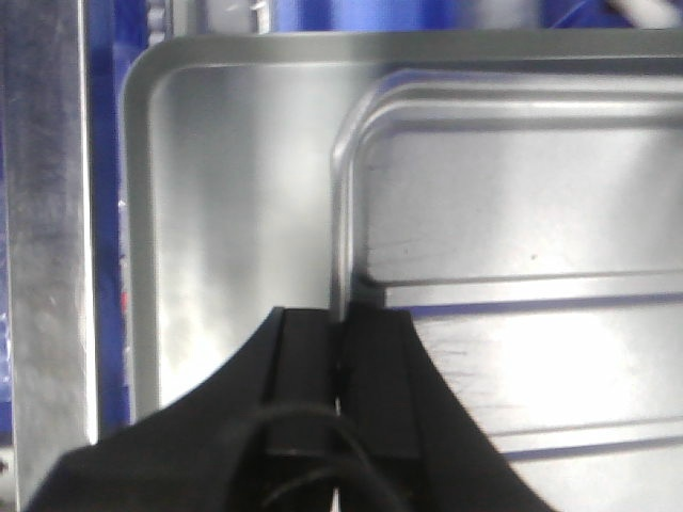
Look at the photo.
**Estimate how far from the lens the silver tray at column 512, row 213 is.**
around 6.1 inches

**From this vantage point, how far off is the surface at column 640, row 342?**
around 6.4 inches

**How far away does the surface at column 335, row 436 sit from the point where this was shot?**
around 3.0 inches

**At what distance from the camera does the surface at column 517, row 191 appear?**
around 6.1 inches

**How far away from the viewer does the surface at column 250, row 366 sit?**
around 3.5 inches

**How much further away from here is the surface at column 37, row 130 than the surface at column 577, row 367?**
around 2.0 inches

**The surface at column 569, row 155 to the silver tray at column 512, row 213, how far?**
around 0.9 inches

